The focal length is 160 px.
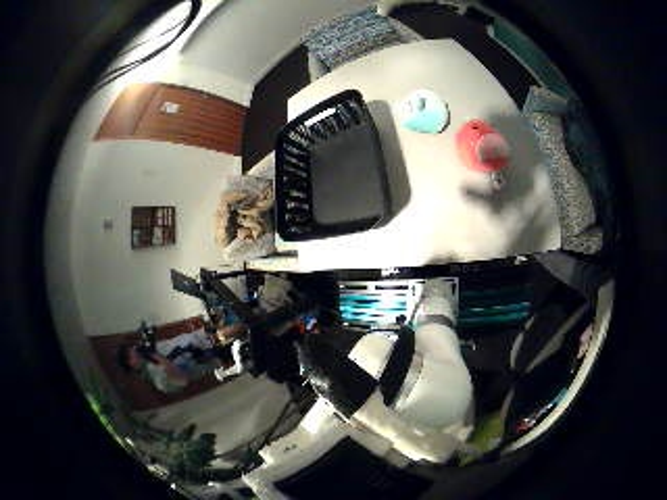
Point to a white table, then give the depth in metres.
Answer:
(428, 219), 0.335 metres

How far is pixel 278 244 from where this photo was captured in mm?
1171

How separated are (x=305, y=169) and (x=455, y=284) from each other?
0.57 m

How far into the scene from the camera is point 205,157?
1.87 meters

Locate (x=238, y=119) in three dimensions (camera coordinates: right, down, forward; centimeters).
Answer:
(-178.2, -247.3, 223.9)

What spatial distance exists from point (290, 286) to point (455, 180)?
118.3 cm

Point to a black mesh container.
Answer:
(340,167)

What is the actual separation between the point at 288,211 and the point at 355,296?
0.35 m

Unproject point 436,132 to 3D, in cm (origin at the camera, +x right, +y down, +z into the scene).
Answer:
(26.7, -28.6, 28.7)

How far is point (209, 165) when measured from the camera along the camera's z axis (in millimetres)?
1943

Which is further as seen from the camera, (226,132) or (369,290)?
(226,132)

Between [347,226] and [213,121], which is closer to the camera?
[347,226]

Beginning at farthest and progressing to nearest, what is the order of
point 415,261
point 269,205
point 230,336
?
point 269,205 → point 230,336 → point 415,261

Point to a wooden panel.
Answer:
(184, 119)

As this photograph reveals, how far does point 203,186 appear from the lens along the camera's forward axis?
188.9cm

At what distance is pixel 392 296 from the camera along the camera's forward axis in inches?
17.13

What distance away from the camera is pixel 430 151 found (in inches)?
12.32

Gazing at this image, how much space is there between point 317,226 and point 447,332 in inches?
17.48

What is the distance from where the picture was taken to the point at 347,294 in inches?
20.62

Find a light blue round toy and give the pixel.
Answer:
(426, 111)

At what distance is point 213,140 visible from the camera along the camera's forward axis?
193.9 cm

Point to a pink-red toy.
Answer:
(482,146)
